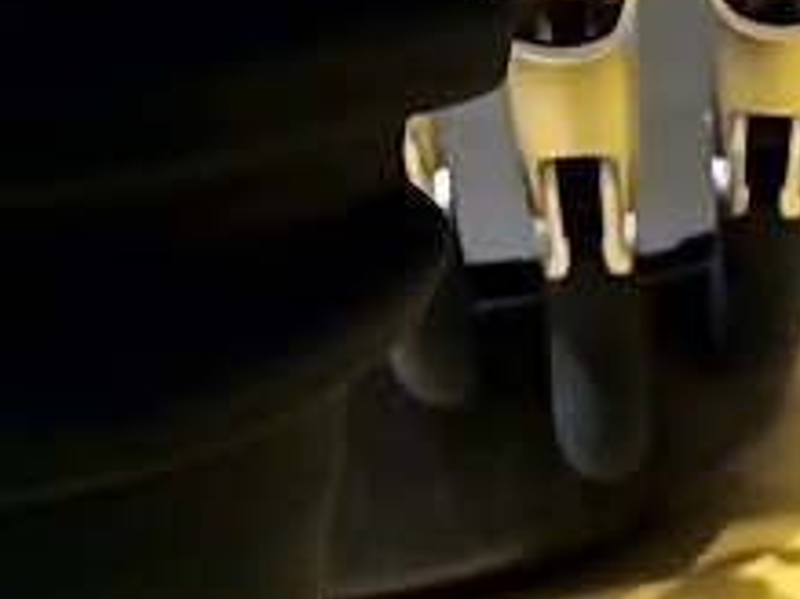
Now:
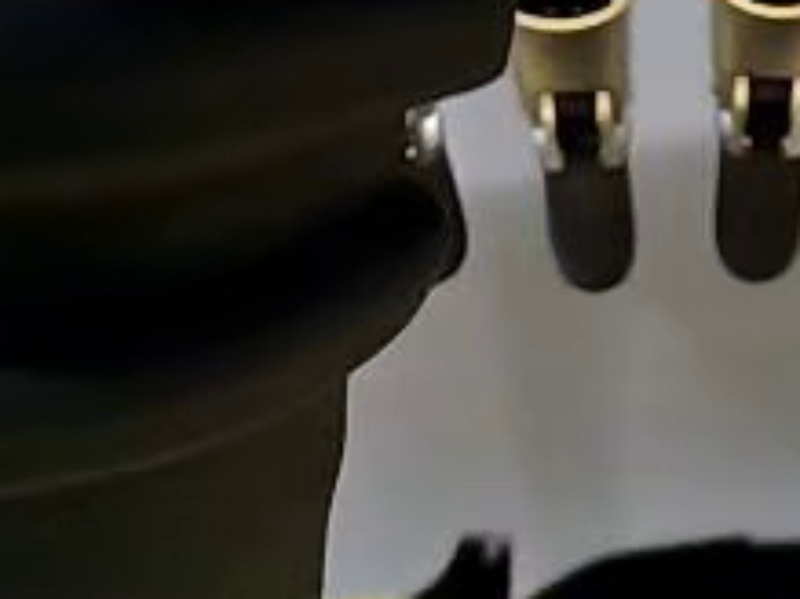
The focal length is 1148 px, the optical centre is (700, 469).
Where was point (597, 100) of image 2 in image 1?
on the gripper
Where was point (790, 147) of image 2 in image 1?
on the gripper
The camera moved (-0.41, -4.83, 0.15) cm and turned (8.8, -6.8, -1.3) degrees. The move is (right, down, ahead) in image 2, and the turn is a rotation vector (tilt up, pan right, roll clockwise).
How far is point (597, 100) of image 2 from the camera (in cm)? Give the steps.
In image 1: it moves with the camera, so can't triangulate
Depth by eye ≈ 17.2 cm
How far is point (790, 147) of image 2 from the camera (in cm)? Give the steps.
In image 1: it moves with the camera, so can't triangulate
Depth by eye ≈ 18.4 cm
